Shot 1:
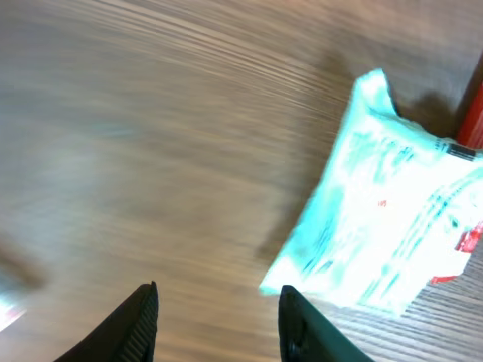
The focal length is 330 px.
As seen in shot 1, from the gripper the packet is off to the right.
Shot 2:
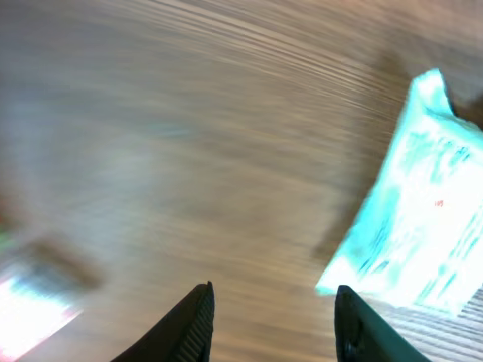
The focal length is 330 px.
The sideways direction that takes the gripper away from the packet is left.
